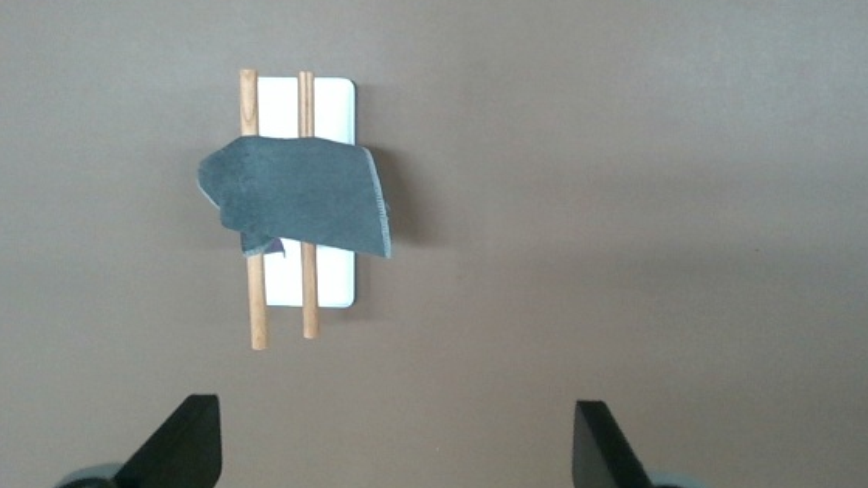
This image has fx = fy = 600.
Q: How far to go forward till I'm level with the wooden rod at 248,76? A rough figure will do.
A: About 34 centimeters.
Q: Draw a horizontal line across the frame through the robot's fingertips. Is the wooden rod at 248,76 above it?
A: Yes.
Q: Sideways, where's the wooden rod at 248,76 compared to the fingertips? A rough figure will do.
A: Left: 15 centimeters.
